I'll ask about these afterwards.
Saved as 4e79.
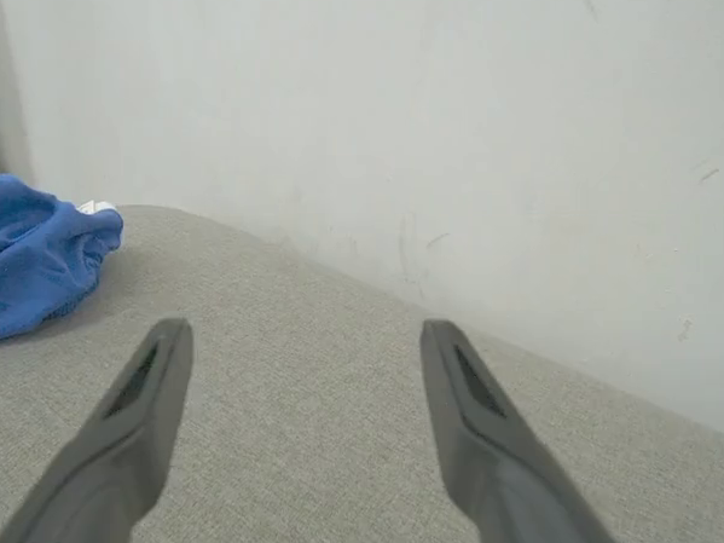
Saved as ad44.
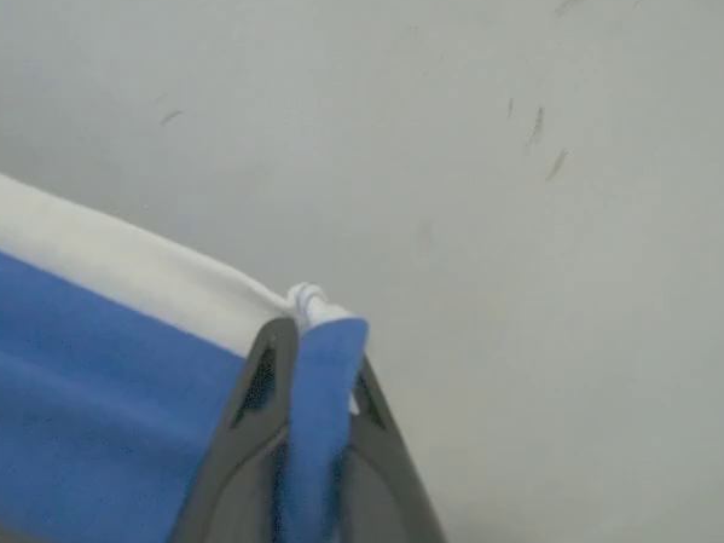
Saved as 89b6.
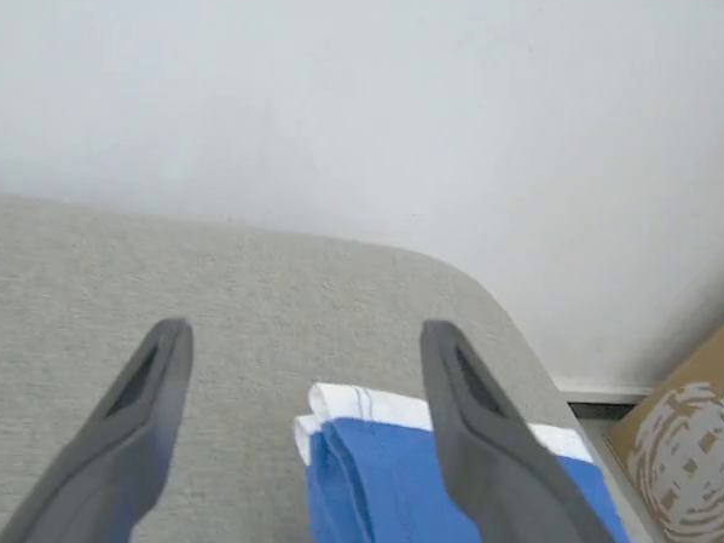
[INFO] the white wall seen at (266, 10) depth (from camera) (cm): 42
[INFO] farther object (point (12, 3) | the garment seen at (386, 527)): point (12, 3)
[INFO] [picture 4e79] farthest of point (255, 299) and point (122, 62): point (122, 62)
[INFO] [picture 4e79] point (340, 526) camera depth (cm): 27
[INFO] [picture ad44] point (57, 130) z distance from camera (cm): 31
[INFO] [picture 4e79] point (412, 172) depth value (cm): 58
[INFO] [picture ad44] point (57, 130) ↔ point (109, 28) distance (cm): 7
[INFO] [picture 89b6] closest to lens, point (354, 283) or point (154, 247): point (154, 247)
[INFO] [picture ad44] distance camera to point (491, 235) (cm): 30
